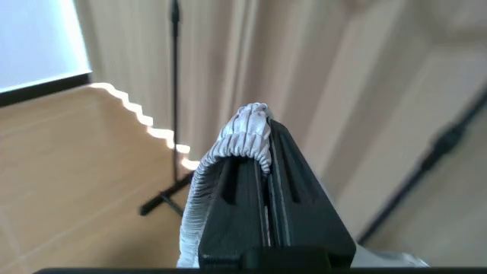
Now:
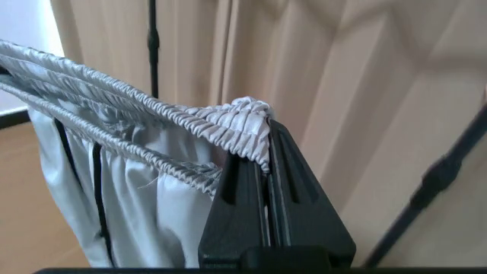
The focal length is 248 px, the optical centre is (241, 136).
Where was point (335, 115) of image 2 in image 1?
[349, 89]
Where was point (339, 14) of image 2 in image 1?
out of view
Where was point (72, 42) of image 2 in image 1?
[90, 16]
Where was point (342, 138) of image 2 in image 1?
[354, 111]
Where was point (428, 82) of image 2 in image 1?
[442, 57]
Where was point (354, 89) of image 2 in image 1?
[369, 64]
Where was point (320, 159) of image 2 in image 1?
[332, 132]
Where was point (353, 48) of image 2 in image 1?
[371, 23]
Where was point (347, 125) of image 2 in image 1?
[360, 99]
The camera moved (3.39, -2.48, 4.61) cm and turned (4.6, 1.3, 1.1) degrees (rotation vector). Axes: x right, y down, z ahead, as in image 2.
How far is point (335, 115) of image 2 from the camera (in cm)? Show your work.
Match in image 1: (349, 89)
Lens distortion: small
With the camera's turn undone = (349, 89) rotated by (-4.6, -1.3, -1.1) degrees = (340, 108)
Shift in y = 108 - 115 = -7 px, too small to triangulate
Depth by eye ≈ 65.4 cm
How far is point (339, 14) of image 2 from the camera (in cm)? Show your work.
Match in image 1: out of view, so can't triangulate
Depth by eye ≈ 49.6 cm
